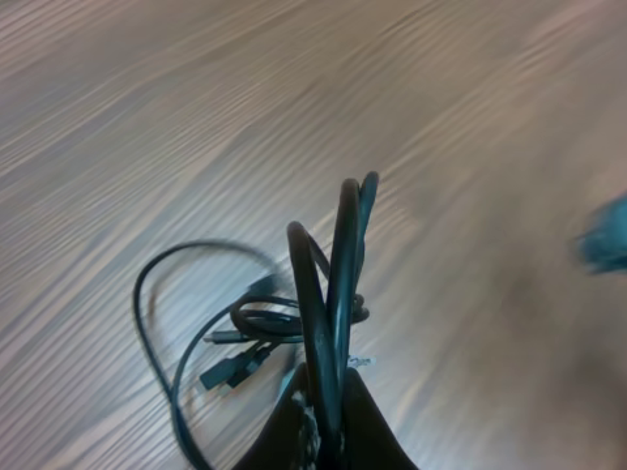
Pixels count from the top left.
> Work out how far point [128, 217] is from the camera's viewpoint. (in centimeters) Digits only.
37.8
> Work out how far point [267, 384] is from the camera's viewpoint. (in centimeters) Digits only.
34.8
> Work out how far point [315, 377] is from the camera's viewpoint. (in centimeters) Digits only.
7.8
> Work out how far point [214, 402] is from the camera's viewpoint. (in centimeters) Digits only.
33.8
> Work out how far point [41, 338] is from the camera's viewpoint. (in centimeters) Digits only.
33.7
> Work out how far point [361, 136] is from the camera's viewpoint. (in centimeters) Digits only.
44.0
